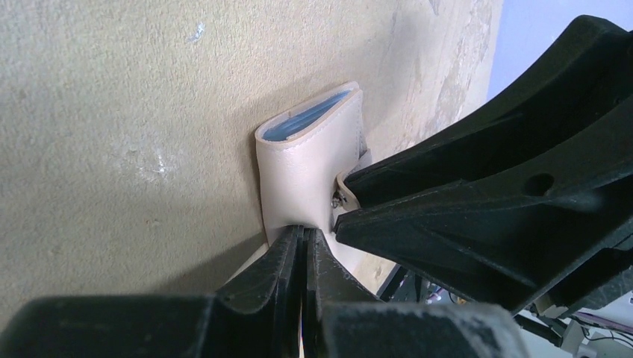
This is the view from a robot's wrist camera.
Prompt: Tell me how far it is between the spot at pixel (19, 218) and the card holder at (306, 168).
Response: 0.089 m

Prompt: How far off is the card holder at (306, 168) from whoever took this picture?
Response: 0.134 m

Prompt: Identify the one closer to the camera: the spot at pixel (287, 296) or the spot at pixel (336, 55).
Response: the spot at pixel (287, 296)

